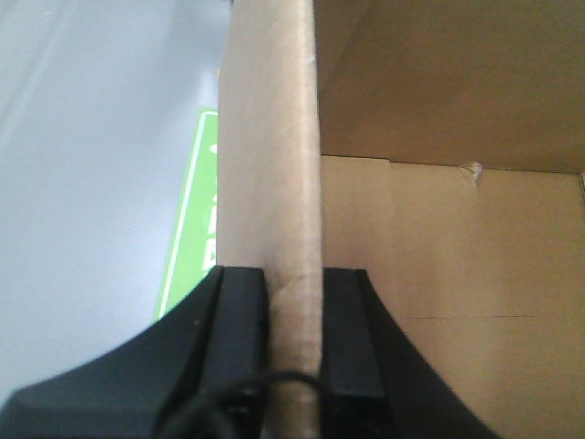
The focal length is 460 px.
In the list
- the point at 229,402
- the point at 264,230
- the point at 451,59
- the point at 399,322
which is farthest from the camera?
the point at 399,322

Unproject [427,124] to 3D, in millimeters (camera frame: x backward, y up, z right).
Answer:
(-317, 66, 93)

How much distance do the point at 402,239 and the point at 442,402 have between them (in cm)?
29.6

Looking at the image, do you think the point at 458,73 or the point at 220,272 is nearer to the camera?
the point at 220,272

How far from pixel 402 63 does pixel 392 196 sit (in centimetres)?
14.0

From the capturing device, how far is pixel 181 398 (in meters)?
0.07

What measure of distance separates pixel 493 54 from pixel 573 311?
0.781 feet

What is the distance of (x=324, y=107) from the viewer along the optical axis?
0.977ft

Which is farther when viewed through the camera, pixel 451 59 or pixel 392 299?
pixel 392 299

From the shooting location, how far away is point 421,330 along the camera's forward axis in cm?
34.2

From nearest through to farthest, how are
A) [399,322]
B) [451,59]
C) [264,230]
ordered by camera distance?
1. [264,230]
2. [451,59]
3. [399,322]

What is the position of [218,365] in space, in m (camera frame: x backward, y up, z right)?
(-0.078, -0.024, -0.012)

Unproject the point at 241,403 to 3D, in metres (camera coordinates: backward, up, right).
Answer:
(-0.078, -0.031, -0.009)

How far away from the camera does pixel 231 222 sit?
0.17 meters

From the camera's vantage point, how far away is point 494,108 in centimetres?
30.2

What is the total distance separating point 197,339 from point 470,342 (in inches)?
12.50

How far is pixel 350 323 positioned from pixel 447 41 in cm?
19.1

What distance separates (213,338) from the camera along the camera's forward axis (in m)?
0.08

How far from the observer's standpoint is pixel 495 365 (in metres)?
0.35

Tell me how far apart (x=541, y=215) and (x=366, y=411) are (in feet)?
1.24

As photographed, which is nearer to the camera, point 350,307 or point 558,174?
point 350,307

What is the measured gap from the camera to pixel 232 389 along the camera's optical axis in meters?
0.07

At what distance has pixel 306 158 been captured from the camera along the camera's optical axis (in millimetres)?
96
